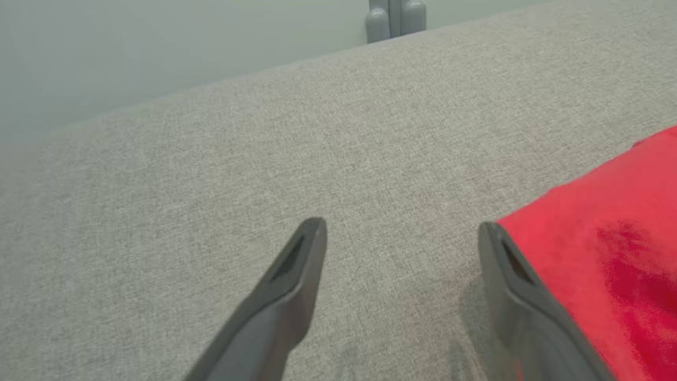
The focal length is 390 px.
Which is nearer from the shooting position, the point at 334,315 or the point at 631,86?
the point at 334,315

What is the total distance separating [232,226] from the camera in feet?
0.697

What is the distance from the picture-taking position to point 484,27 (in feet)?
1.046

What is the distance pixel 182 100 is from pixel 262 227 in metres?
0.152

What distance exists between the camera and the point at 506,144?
221mm

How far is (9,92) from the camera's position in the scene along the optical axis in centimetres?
53.0

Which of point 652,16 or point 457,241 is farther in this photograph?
point 652,16

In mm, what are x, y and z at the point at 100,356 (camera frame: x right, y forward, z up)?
(-107, 180, -75)

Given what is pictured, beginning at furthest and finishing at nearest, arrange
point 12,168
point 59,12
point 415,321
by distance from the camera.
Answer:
point 59,12
point 12,168
point 415,321

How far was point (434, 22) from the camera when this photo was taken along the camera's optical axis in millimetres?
637

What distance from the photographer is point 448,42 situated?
307 mm

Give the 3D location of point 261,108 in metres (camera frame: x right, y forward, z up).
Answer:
(-0.053, 0.281, 0.057)

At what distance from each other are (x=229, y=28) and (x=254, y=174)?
39.3 cm

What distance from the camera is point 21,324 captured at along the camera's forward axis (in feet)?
0.649

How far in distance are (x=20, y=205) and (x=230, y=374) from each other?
0.256 m

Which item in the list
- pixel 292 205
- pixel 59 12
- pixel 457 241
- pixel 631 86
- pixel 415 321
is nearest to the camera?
pixel 415 321

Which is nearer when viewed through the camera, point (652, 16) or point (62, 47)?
point (652, 16)

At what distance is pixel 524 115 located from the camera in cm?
23.6

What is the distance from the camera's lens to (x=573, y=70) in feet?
0.855

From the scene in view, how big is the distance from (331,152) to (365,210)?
0.165 feet

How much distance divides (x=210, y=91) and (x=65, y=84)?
0.351m

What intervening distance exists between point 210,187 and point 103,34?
1.315ft

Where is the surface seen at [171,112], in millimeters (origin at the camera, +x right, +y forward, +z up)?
(-120, 299, 56)
